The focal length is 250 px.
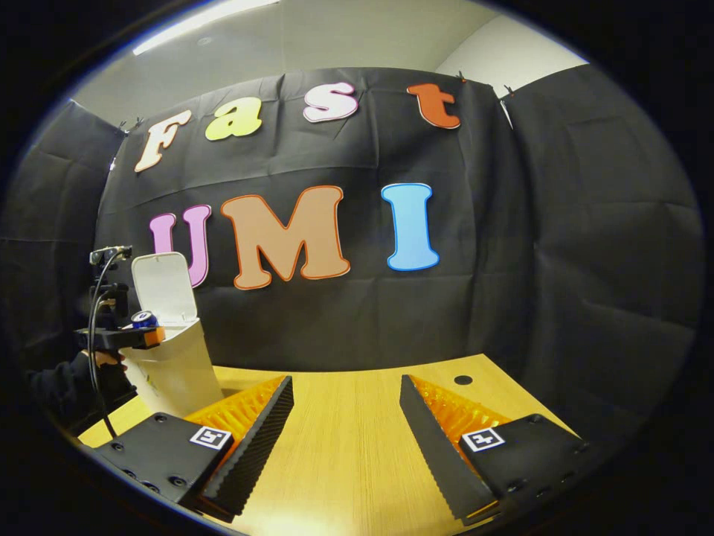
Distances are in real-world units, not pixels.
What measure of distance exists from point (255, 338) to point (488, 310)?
774 mm

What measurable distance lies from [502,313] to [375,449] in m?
0.65

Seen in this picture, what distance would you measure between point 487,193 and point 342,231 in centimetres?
50.4

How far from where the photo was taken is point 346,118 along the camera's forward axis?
0.68 meters

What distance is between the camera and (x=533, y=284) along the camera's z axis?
73.3cm

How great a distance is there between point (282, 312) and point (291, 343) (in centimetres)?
11.8

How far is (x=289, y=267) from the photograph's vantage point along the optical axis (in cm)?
68.8

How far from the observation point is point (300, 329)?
706 millimetres

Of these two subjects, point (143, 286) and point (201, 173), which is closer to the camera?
point (143, 286)

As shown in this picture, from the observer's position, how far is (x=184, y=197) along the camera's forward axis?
0.68 metres

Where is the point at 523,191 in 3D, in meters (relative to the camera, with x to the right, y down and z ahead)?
(0.607, -0.332, 0.705)

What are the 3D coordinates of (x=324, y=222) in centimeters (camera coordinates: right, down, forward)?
(-9.0, -15.0, 68.8)

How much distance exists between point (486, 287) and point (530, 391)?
55.0 cm

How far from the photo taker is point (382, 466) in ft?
0.97

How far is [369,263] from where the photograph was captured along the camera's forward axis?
70.5 cm

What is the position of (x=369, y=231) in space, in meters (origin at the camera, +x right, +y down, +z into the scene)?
(0.036, -0.121, 0.699)

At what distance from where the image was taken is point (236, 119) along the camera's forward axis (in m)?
0.68

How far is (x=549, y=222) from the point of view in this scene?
0.65 metres

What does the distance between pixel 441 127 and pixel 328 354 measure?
3.114 feet

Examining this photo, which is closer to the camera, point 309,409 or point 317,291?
point 309,409

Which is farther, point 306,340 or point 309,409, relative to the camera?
point 306,340
